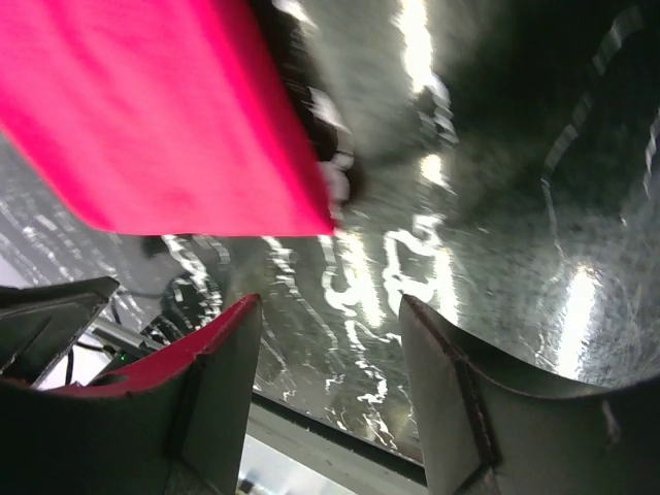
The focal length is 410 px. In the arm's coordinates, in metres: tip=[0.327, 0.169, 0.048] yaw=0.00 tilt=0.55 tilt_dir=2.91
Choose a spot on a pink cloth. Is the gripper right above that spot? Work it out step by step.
Pink cloth: pixel (150, 110)
Spot straight below the gripper: (375, 244)
Gap right in the picture ≈ -0.096 m
Gap up in the picture ≈ 0.047 m
Picture right, in the arm's axes = (cos(yaw), sin(yaw)) = (cos(0.00), sin(0.00)) = (1.000, 0.000)
Picture up, in the arm's axes = (-sin(yaw), cos(yaw)) = (0.000, 1.000)
Move = gap right × picture right + gap up × picture up = -0.096 × (1.000, 0.000) + 0.047 × (0.000, 1.000) = (-0.096, 0.047) m
Target = tip + move = (0.327, 0.169) + (-0.096, 0.047) = (0.231, 0.216) m
Length of the move = √((-0.096)² + 0.047²) = 0.107 m
Lined up (within 0.02 m)? 0.107 ≥ 0.02, so no
